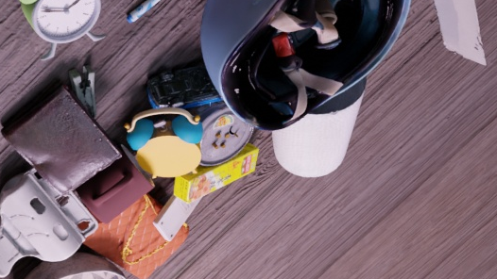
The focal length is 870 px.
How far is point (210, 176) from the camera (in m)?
1.23
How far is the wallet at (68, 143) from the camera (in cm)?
106.0
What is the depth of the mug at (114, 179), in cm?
113.9
